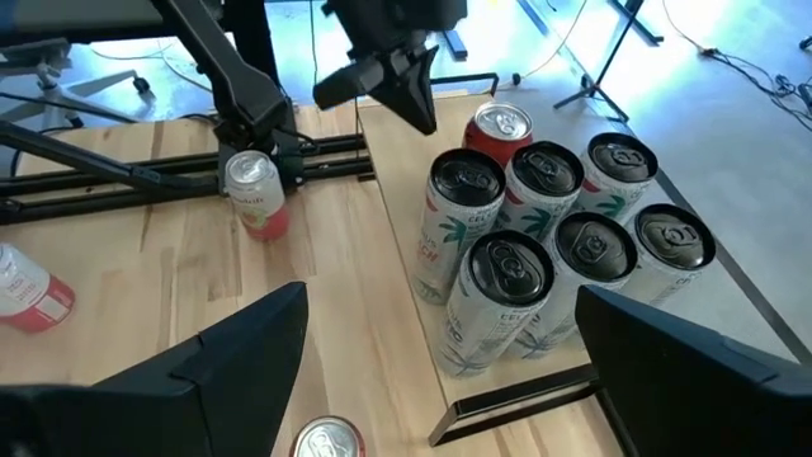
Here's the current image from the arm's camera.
* **object width the tall silver printed beverage can at (x=503, y=284):** 4.8 cm
* **deeper object, the tall silver printed beverage can at (x=503, y=284) vs the red can at (x=500, y=125):** the red can
* **sensor-to-black-topped can at (x=673, y=235) distance:** 27.7 cm
